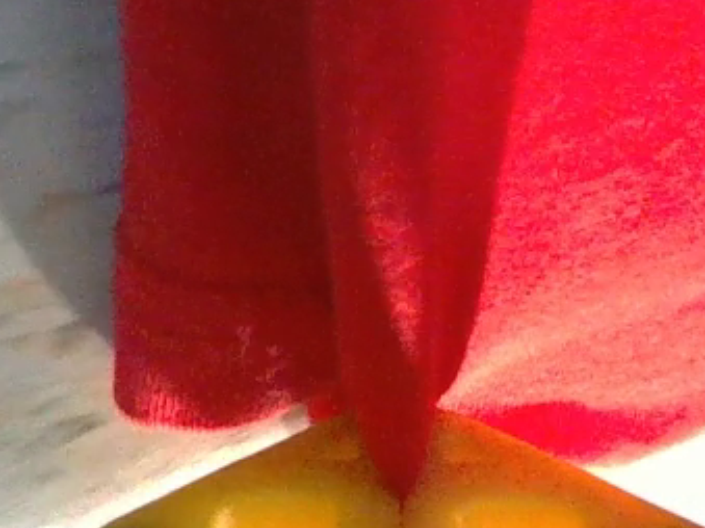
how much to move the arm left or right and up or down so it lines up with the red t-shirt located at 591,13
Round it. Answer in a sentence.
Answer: Along its own axes, the gripper should go toward the red t-shirt located at 591,13 by 2 cm to the right and 5 cm up.
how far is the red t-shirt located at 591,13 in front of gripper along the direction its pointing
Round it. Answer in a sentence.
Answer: The fingertips would draw level with the red t-shirt located at 591,13 after a forward move of 2 cm.
